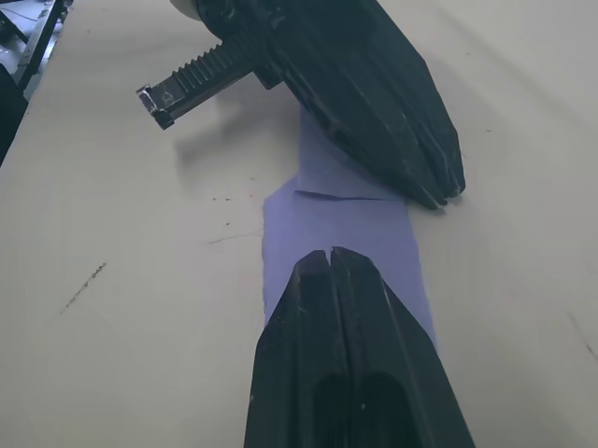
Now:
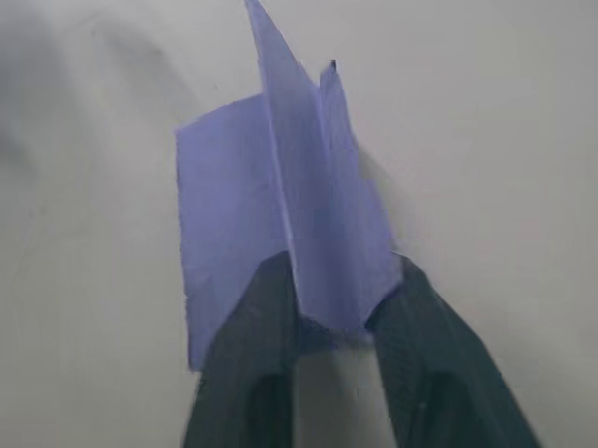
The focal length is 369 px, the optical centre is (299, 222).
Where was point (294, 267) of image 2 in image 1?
moved
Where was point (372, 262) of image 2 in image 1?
moved
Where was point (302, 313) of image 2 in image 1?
moved
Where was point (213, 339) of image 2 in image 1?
on the gripper
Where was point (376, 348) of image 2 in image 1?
on the gripper
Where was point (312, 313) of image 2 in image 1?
moved
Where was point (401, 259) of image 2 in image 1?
moved
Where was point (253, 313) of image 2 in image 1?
on the gripper
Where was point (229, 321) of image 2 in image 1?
on the gripper
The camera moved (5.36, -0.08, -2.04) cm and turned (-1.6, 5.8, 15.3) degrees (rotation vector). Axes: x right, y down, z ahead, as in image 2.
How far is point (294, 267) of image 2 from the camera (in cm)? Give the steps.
Same point in image 1: it moved, so can't triangulate
Depth by eye: about 7.5 cm
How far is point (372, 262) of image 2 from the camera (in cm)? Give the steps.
Same point in image 1: it moved, so can't triangulate
Depth by eye: about 8.3 cm
